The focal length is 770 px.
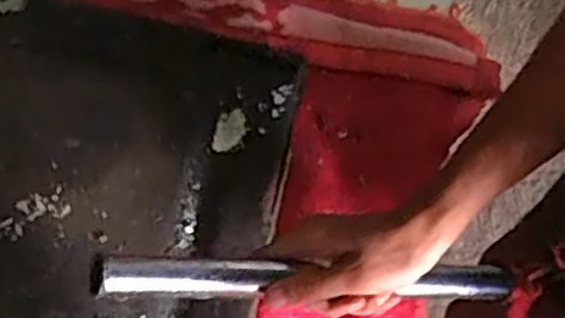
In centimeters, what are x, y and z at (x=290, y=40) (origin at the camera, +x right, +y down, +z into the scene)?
(0.8, -11.5, 74.5)

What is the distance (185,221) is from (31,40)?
227mm

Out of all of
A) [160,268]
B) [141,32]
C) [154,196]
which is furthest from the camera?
[141,32]

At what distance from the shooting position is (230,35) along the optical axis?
732 mm

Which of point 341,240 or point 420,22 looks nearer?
point 341,240

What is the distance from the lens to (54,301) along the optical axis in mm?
613

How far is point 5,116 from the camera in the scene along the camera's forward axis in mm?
661

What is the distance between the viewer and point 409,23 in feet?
2.553

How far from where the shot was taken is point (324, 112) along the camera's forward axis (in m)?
0.737

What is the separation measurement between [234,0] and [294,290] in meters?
0.347

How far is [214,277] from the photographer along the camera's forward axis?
0.494 metres

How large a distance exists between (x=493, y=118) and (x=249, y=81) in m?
0.232

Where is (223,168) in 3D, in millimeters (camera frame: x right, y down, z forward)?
(-50, 8, 654)

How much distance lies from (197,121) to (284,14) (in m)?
0.159

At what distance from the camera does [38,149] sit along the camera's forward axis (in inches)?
25.61

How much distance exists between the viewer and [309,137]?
28.61 inches

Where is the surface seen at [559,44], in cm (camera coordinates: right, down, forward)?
(19.0, -7.9, 52.9)

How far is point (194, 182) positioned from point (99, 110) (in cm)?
10.9

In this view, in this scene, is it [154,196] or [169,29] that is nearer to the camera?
[154,196]

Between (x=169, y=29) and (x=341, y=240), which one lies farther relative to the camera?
(x=169, y=29)

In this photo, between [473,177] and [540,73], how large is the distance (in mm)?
86

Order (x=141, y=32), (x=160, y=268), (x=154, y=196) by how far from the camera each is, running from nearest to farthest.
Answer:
(x=160, y=268) → (x=154, y=196) → (x=141, y=32)

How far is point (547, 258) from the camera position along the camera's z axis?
0.586m
